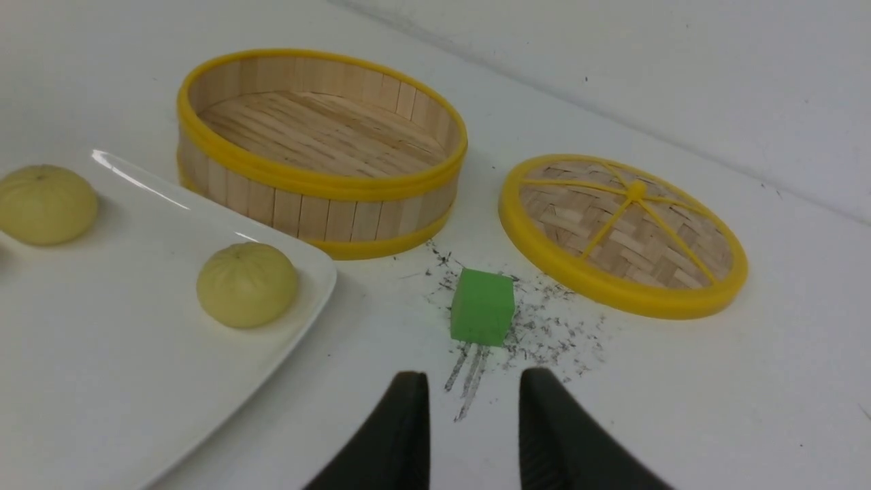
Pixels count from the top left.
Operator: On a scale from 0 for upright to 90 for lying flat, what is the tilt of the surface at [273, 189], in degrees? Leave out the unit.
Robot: 0
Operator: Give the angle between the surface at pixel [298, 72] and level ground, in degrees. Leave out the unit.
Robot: 82
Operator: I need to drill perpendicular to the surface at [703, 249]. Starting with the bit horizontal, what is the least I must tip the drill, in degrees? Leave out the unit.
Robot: 76
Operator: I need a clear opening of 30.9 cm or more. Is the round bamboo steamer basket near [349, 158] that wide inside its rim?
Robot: no
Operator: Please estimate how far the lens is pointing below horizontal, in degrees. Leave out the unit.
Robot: 36
